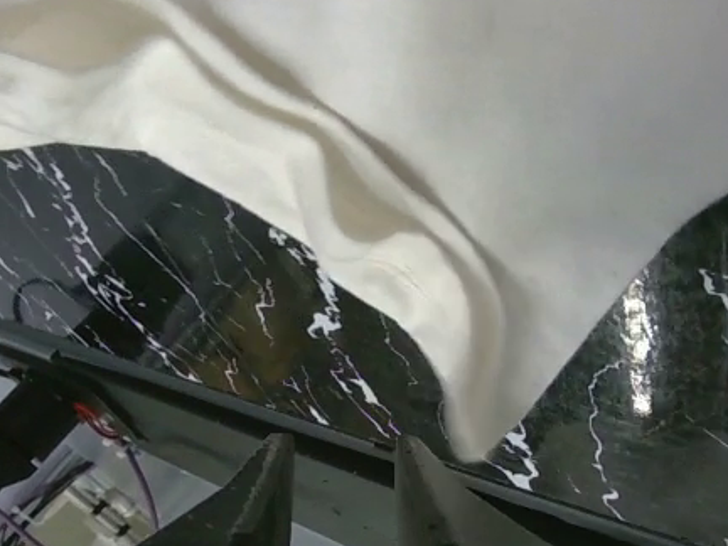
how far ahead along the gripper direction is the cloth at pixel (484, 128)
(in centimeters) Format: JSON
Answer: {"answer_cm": 4.0}
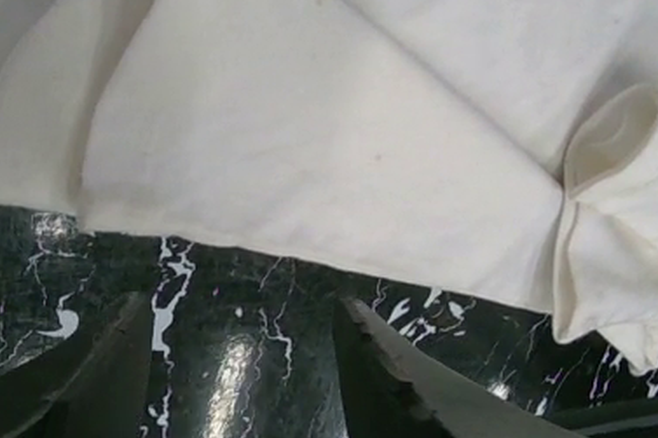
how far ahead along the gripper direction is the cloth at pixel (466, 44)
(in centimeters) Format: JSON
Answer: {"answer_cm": 11.7}
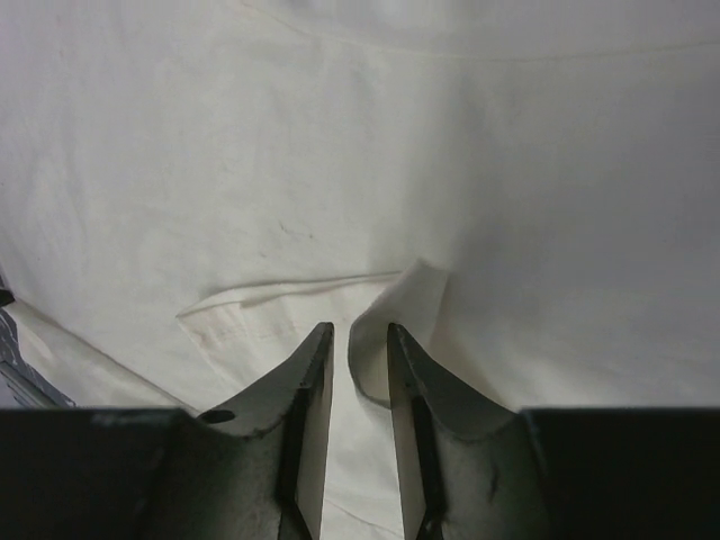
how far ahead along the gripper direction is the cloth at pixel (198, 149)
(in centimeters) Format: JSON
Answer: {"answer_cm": 8.9}
